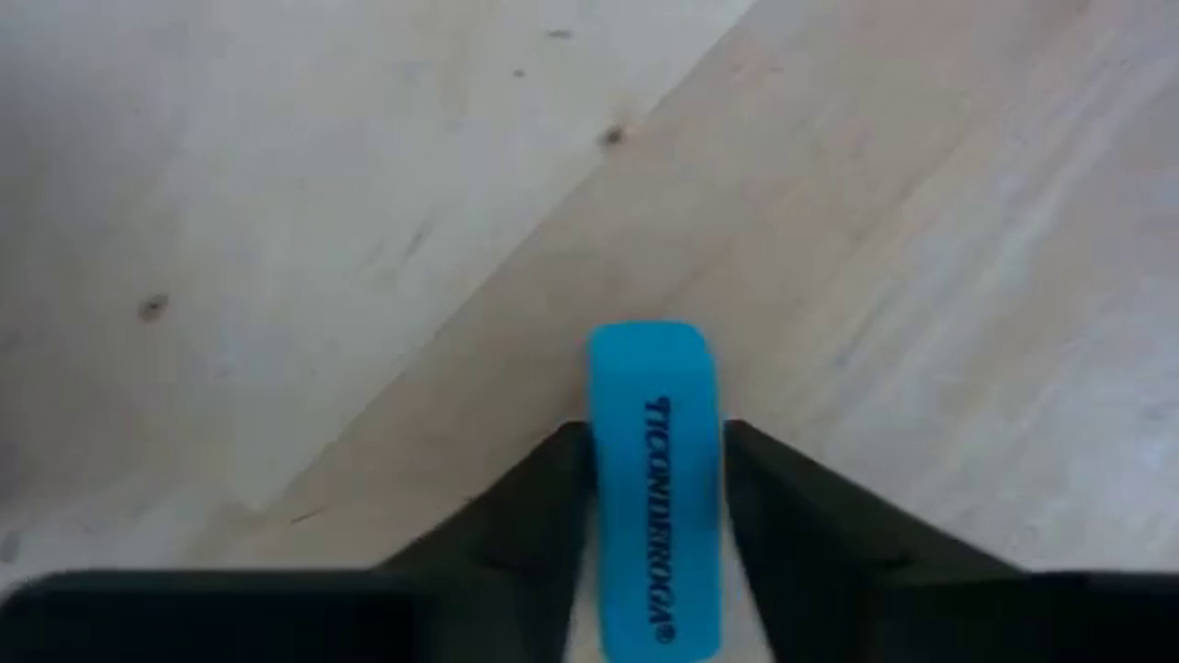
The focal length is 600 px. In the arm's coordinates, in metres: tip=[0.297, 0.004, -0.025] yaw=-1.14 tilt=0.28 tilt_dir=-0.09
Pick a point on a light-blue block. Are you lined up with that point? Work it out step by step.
Light-blue block: at (649, 496)
Spot straight below the gripper: (649, 442)
Offset right in the picture ~ -0.004 m
Offset up in the picture ~ -0.002 m
Picture right, in the arm's axes = (cos(yaw), sin(yaw)) = (cos(-1.14), sin(-1.14)) = (0.418, -0.909)
Picture up, in the arm's axes = (-sin(yaw), cos(yaw)) = (0.909, 0.418)
Move = offset right * picture right + offset up * picture up = -0.004 * (0.418, -0.909) + (-0.002) * (0.909, 0.418) = (-0.003, 0.003) m
New position = tip + move = (0.297, 0.004) + (-0.003, 0.003) = (0.294, 0.007) m
Length of the move = sqrt((-0.003)**2 + 0.003**2) = 0.004 m
Lined up (within 0.02 m)? 0.004 < 0.02, so yes
